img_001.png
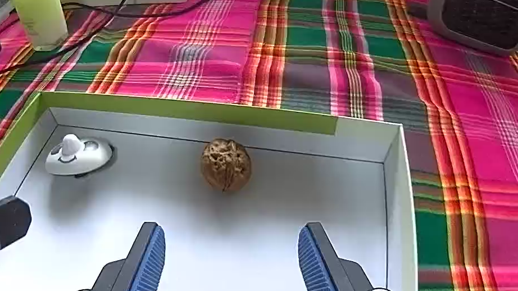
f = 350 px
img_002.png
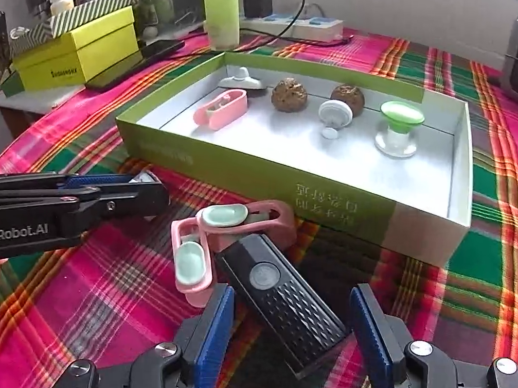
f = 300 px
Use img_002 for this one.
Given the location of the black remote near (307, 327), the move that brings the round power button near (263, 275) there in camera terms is 17 millimeters to the right, 18 millimeters down and 11 millimeters back.
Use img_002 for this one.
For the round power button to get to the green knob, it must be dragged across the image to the right.
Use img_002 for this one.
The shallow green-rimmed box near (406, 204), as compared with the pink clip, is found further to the right in the image.
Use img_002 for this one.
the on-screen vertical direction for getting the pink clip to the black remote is down
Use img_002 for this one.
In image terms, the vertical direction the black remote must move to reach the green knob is up.
